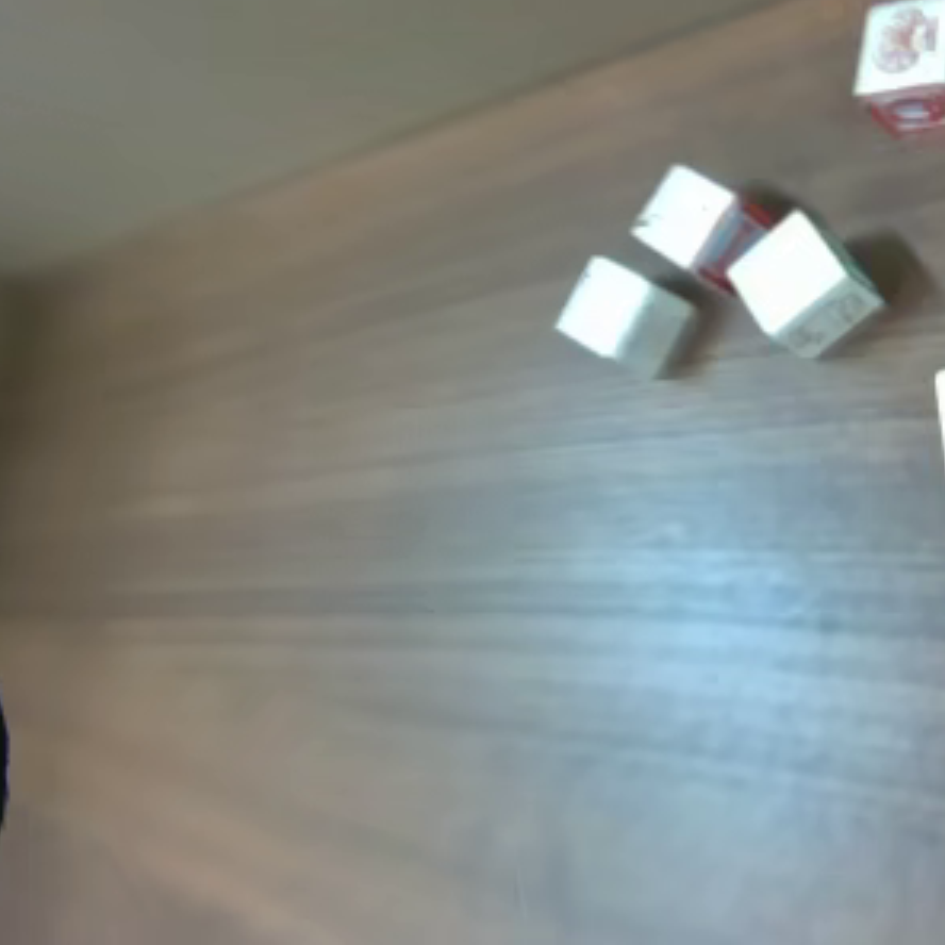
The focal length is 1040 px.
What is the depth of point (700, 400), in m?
0.36
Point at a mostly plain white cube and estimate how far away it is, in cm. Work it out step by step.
Pixel: (624, 320)
Edges: (576, 291), (679, 348)
Apparent size = sqrt((679 - 576)**2 + (348 - 291)**2) = 118 px
Actual size ~ 4.3 cm
Depth = focal length * actual size / apparent size = 1040 * 4.3 / 118 = 37.9 cm
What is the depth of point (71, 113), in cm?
56.2
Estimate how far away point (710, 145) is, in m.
0.39
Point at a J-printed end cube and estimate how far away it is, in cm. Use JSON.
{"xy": [930, 46], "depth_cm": 30.6}
